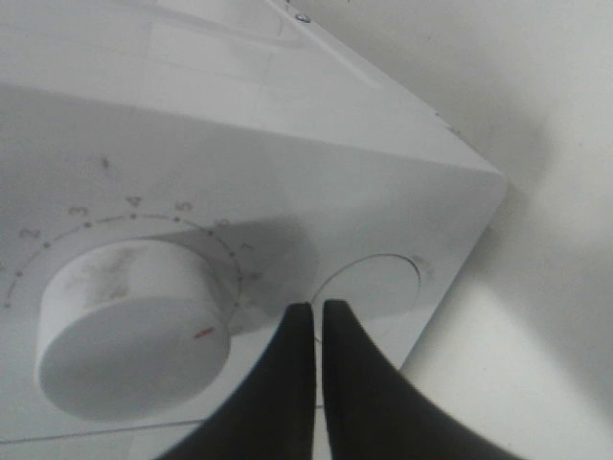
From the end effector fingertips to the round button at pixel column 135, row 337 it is 4.4 centimetres.
